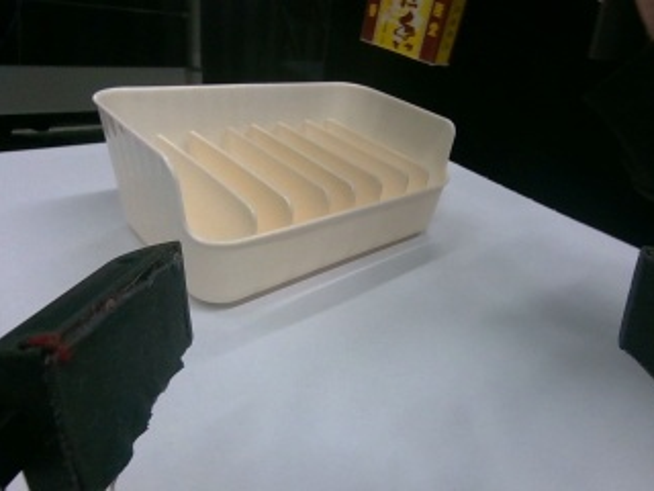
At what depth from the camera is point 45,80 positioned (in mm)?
1540

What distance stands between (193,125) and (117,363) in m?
0.30

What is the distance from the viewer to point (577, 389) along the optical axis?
0.804ft

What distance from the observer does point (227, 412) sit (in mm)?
210

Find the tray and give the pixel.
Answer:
(278, 185)

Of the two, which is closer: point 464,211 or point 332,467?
point 332,467

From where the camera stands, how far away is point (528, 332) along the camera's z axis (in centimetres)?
28.4

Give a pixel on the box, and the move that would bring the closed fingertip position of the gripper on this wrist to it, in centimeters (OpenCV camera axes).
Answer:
(413, 25), offset (3.6, -14.7, 16.4)

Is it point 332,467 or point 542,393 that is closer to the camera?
point 332,467

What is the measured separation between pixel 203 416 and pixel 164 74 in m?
1.78

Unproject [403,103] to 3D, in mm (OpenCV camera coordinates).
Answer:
(68, -125, 385)

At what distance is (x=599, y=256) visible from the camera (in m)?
0.39

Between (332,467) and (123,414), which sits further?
(332,467)

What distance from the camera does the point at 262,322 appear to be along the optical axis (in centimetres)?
26.4

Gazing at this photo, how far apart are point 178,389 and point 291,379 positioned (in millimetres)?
54

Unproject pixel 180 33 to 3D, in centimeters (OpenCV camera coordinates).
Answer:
(-59.5, -86.8, 186.8)

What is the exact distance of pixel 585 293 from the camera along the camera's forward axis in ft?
1.09

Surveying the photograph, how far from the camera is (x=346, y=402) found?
222 mm

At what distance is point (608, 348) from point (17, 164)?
0.48 metres
